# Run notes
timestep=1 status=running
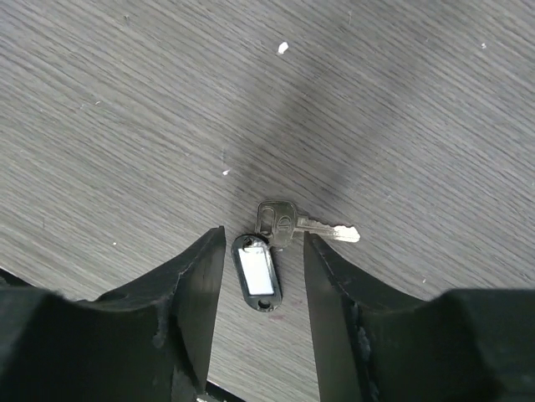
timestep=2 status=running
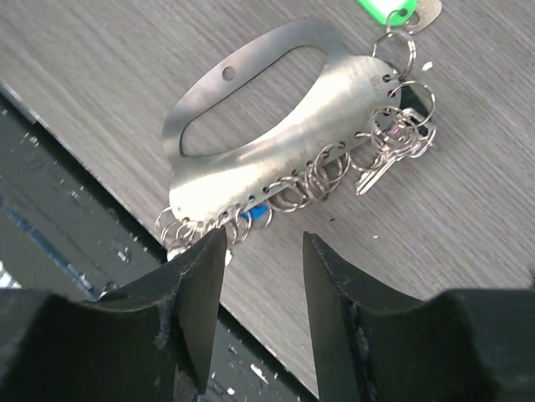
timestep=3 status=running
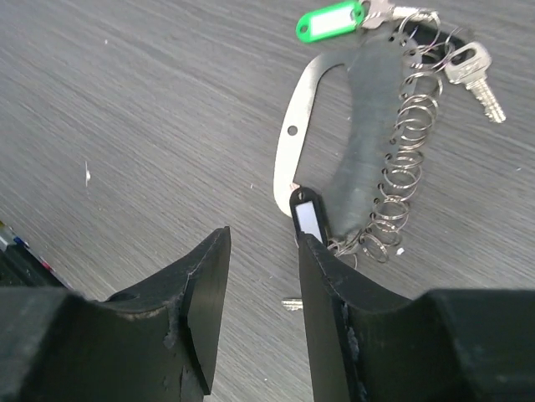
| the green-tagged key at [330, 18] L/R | right |
